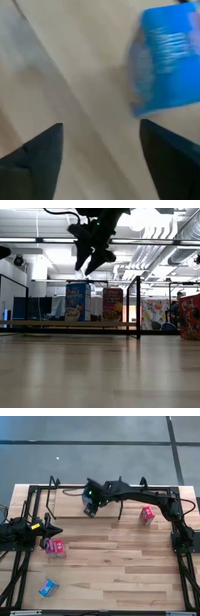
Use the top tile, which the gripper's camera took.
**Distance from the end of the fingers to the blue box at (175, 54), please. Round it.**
6 cm

